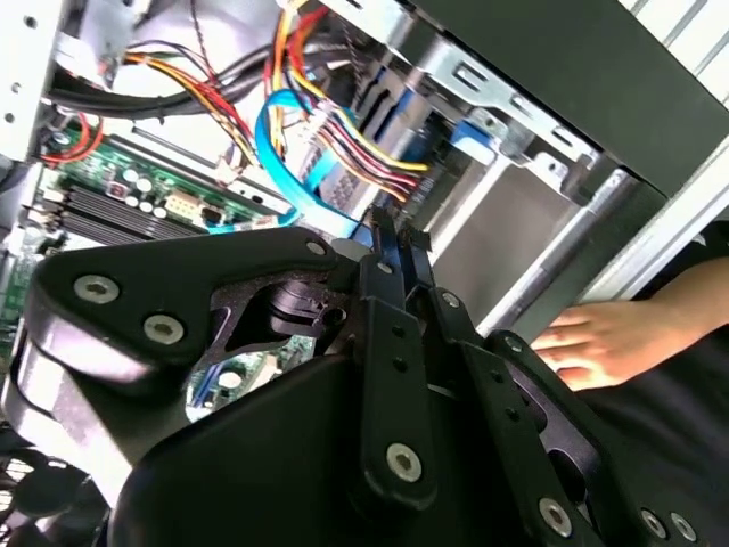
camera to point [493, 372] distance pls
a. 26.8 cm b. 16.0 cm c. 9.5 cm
c.

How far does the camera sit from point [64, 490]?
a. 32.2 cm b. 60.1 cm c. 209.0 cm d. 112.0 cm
a.

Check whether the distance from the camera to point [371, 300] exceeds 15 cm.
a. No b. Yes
a.

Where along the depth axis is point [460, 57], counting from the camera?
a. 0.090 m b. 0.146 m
b.

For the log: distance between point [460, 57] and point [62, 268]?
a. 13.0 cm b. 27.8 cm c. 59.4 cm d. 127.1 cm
a.

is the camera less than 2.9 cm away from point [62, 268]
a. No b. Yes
a.

